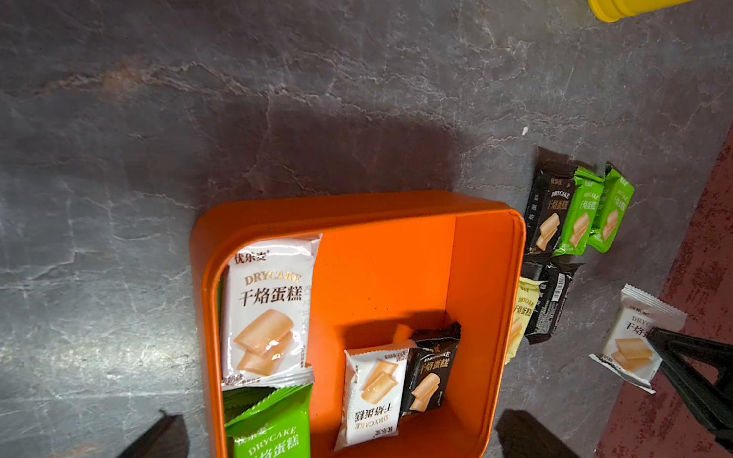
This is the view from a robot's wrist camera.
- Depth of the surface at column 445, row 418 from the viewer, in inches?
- About 10.6 in.
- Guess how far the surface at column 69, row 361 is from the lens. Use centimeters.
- 14.2 cm or so.
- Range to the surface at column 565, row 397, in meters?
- Maybe 0.451 m.
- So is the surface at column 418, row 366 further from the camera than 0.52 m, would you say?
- nope
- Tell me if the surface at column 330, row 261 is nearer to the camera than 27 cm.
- yep
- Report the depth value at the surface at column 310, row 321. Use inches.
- About 8.1 in.
